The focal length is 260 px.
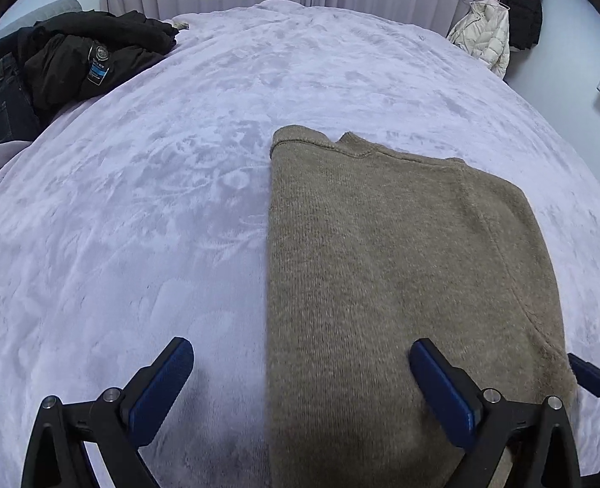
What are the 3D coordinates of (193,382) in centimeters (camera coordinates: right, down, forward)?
(-6.1, 7.7, 12.4)

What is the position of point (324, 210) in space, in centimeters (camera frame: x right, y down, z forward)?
(1.4, -2.0, 15.2)

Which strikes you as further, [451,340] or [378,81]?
[378,81]

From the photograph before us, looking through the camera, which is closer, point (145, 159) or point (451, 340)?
point (451, 340)

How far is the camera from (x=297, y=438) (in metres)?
0.081

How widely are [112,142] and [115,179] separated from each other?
0.089 meters

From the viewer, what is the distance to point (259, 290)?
159 mm

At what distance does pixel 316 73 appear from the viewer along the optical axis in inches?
13.31

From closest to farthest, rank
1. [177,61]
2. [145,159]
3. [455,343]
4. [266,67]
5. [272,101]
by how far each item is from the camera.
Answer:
[455,343], [145,159], [272,101], [266,67], [177,61]

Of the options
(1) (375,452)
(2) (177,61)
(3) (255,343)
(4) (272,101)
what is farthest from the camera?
(2) (177,61)

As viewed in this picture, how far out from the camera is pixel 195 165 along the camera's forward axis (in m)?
0.217

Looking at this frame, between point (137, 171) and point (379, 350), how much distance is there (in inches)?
10.00

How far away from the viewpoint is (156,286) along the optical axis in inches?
6.10

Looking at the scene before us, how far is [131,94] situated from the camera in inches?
12.70

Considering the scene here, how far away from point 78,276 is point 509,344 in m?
0.303

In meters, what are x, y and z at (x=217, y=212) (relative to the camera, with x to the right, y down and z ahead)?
(-0.063, -0.025, 0.190)

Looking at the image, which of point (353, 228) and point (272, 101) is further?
point (272, 101)

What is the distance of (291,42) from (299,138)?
1.406 feet

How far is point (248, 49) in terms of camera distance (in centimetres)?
39.1

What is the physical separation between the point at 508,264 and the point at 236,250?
0.190 metres

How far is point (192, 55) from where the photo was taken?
0.412 meters

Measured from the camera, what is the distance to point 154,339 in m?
0.135

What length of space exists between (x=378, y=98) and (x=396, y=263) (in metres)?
0.274
